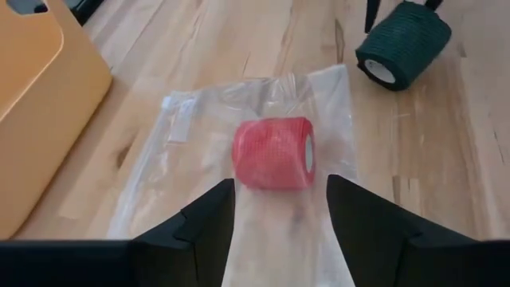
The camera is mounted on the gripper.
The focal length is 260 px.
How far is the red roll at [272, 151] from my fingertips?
roughly 7.7 cm
